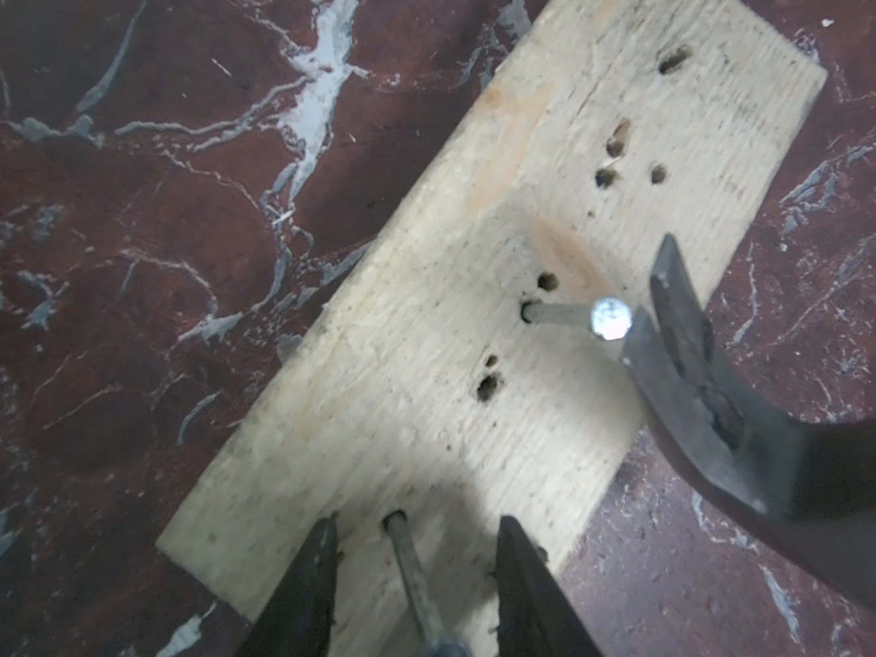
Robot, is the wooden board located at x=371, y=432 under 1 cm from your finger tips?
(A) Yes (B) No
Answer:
B
